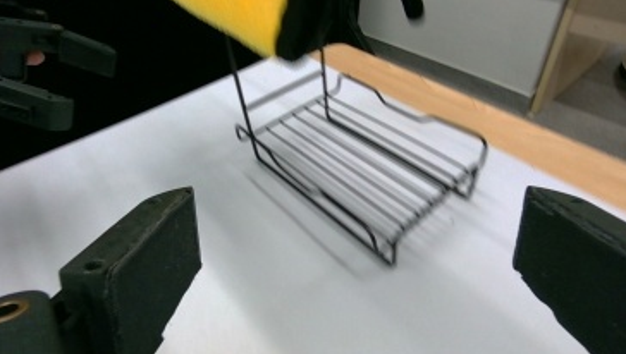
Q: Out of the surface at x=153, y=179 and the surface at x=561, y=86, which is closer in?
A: the surface at x=153, y=179
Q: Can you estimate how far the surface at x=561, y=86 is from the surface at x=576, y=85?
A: roughly 5.9 inches
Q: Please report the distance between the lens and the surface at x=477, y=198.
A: roughly 13.6 inches
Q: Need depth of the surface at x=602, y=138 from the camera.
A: roughly 50.7 inches
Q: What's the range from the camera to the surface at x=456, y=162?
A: roughly 15.1 inches
